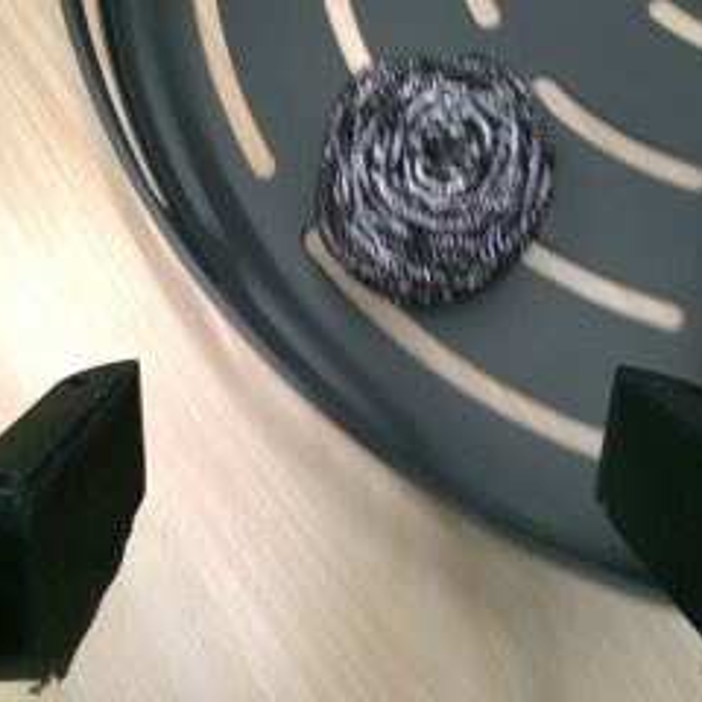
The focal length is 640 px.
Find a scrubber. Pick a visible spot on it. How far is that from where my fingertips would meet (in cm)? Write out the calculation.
Where the fingertips would meet: pixel (359, 387), depth ≈ 11.2 cm
Scrubber: pixel (437, 176), depth ≈ 15.5 cm
Forward = object depth - fingertip depth = 15.5 - 11.2 = 4.3 cm
Right of the fingertips ≈ 2.2 cm
Down from the fingertips ≈ -4.9 cm
Straight-line distance = √(forward² + right² + down²) = √(4.3² + 2.2² + (-4.9)²) = 6.9 cm
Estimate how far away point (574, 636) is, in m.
0.173
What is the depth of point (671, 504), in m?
0.080
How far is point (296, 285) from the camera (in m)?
0.188
